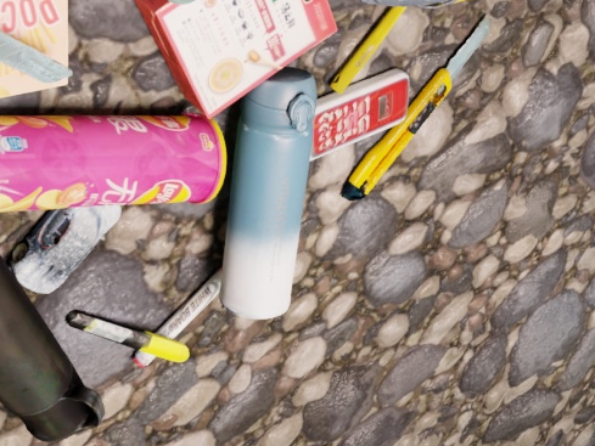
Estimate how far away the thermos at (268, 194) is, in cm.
93.1
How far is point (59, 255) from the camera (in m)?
0.854
